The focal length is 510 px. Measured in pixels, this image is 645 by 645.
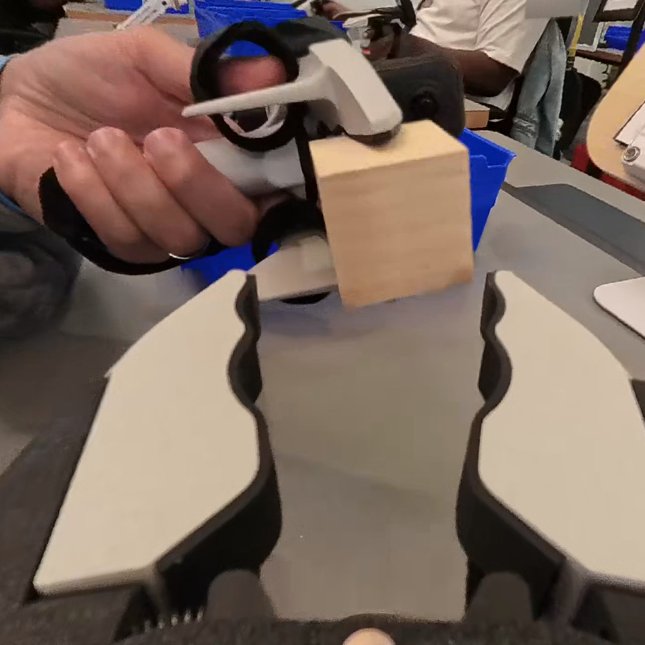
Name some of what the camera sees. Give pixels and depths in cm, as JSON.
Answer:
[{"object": "blue bin", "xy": [488, 178], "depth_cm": 44.2}, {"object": "grey table", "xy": [359, 493], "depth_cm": 26.8}]

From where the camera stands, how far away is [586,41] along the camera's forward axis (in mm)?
2425

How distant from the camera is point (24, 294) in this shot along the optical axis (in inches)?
12.78

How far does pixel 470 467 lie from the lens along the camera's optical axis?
7.3 cm

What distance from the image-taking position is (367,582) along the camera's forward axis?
22.9cm

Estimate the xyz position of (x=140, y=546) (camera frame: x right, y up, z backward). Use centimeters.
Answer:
(-2.2, -2.8, -6.7)

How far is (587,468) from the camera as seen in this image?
0.070 m

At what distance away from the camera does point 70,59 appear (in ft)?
0.723

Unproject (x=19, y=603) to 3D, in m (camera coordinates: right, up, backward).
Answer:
(-0.033, -0.032, -0.062)

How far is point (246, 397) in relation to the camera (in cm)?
9.8

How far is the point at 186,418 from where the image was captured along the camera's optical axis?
85 millimetres
